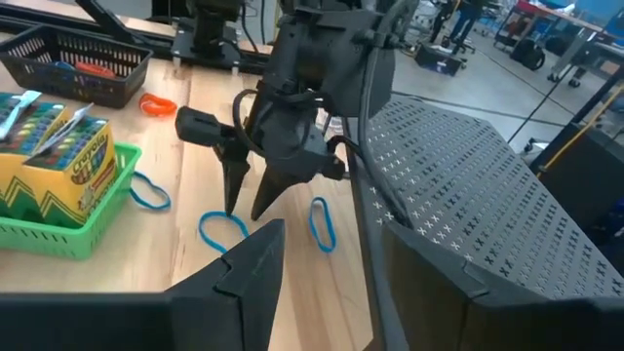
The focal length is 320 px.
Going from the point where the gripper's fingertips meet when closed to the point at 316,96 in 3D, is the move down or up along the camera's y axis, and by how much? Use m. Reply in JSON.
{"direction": "up", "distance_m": 0.084}

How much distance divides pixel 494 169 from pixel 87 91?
1.676 feet

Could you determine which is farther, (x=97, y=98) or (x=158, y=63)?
(x=158, y=63)

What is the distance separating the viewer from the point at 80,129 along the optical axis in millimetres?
253

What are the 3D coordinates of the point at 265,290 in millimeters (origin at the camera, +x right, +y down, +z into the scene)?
(-11, 27, 76)

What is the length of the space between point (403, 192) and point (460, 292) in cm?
19.2

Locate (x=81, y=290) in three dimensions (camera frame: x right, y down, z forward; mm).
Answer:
(-188, 93, 258)

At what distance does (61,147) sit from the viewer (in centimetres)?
23.5

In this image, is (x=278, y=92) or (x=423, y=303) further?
(x=278, y=92)

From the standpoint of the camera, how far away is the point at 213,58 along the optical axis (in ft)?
1.959

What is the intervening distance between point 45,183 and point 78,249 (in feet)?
0.208

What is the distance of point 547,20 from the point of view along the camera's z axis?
4644mm

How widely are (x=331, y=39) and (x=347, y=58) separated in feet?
0.065

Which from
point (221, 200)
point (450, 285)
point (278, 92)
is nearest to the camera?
point (450, 285)

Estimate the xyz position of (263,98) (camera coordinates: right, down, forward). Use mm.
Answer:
(-42, -72, 290)

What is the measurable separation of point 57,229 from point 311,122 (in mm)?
217

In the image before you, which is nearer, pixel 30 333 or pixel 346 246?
pixel 30 333

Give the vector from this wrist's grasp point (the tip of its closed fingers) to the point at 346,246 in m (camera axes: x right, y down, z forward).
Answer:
(0.033, 0.063, 0.266)

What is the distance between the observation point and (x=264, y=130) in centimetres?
28.3

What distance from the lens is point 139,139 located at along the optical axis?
41.0 centimetres

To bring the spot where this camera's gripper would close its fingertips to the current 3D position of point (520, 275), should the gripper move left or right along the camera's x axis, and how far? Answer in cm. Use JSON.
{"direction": "right", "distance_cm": 13.2}

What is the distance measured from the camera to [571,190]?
1945 millimetres

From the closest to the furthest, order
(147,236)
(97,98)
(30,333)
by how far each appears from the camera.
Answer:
(30,333), (147,236), (97,98)

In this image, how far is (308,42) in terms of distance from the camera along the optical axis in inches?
9.93

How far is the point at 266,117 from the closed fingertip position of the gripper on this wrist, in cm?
19.6

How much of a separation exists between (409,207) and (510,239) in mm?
82

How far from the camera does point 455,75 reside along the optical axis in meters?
4.074
